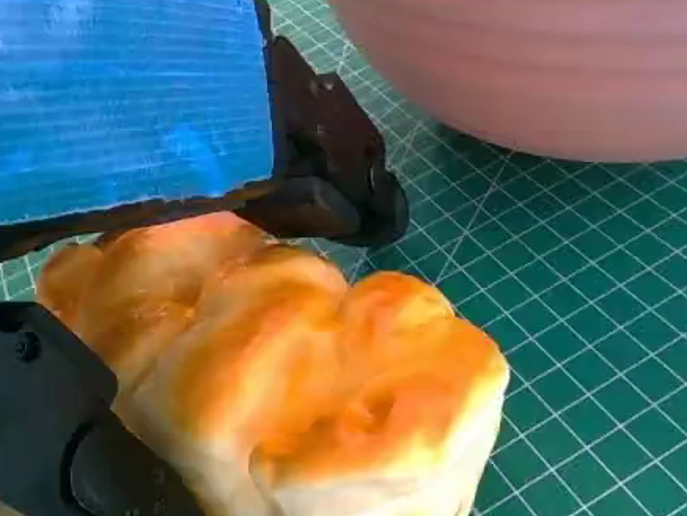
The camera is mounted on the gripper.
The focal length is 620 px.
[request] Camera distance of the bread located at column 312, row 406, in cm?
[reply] The depth is 9.8 cm.
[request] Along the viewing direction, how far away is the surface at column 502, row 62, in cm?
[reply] I'd estimate 13.8 cm.
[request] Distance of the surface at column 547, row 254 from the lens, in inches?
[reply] About 7.1 in from the camera.
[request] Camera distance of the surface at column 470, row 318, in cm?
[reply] It's about 17.0 cm away.
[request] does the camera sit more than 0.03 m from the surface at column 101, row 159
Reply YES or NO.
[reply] YES
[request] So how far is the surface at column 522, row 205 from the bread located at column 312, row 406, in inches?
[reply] ~4.8 in
